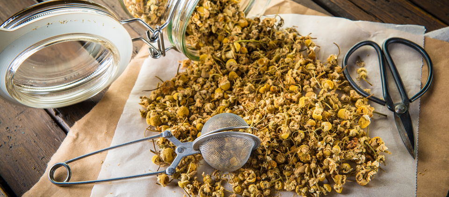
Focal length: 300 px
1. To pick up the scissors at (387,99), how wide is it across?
57 millimeters
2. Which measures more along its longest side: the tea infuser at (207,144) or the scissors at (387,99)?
The tea infuser
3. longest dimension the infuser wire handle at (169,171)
110 millimeters
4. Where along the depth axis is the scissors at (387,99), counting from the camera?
236 millimeters
